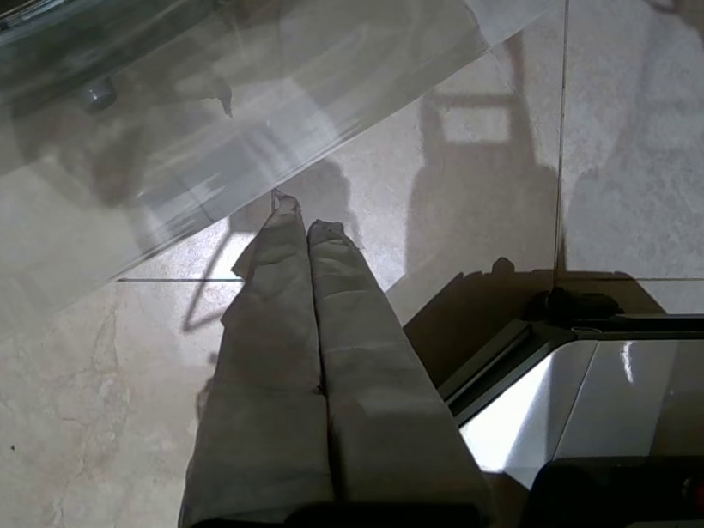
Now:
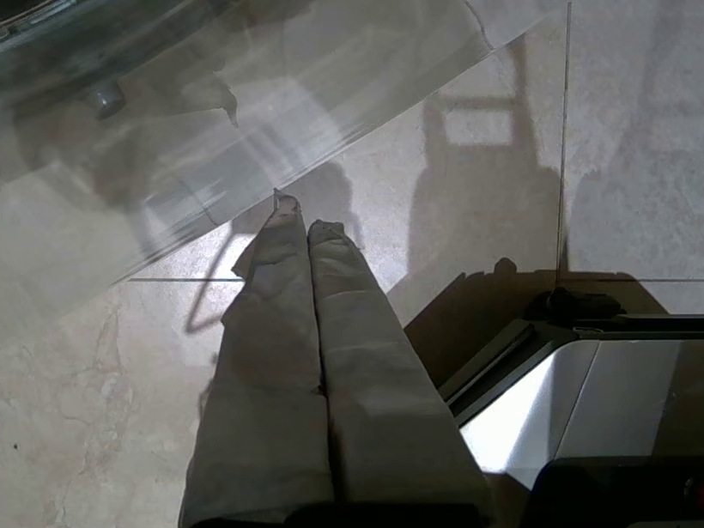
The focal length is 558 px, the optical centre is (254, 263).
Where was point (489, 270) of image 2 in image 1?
[487, 269]
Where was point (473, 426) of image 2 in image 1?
[472, 426]
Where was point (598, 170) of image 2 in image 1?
[596, 169]
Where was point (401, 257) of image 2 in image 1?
[399, 257]
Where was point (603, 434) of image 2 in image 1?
[601, 434]
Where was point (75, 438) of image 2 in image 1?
[73, 439]
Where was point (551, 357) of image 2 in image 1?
[550, 357]
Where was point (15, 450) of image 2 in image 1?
[12, 451]
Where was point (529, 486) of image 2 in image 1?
[528, 486]
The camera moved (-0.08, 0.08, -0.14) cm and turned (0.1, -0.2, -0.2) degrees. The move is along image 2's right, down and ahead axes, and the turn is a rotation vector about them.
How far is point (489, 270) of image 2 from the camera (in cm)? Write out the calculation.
Same point in image 1: (487, 269)
Lens distortion: small
With the camera's turn undone = (487, 269) rotated by (-0.1, 0.2, 0.2) degrees = (489, 271)
Shift in y = 271 - 270 = 1 px, too small to triangulate
Estimated depth ≈ 65.5 cm
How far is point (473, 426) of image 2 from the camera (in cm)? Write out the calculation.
Same point in image 1: (472, 426)
Lens distortion: small
With the camera's turn undone = (472, 426) rotated by (-0.1, 0.2, 0.2) degrees = (474, 428)
Shift in y = 428 - 426 = 2 px, too small to triangulate
Estimated depth ≈ 41.5 cm
